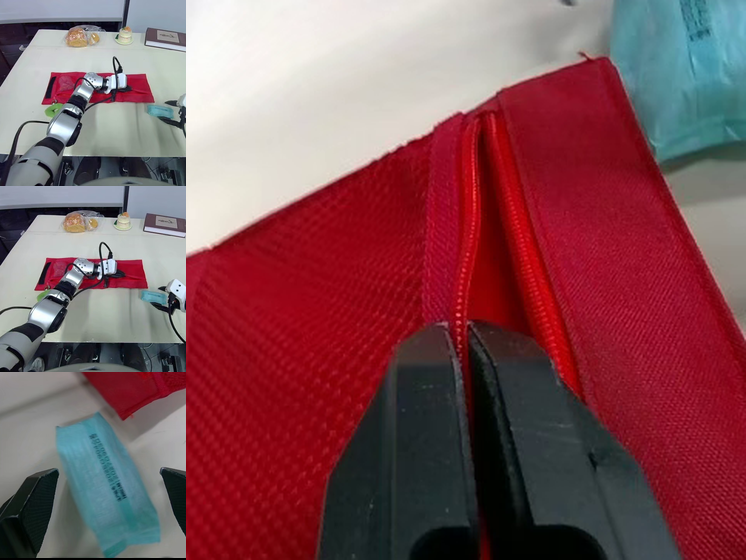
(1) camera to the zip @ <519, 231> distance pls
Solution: about 4.8 inches
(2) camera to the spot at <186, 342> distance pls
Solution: about 7.0 inches
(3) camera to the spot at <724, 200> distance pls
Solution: about 6.5 inches
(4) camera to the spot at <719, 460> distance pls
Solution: about 4.1 inches
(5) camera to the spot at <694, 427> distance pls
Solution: about 4.2 inches
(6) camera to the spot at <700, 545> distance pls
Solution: about 3.7 inches
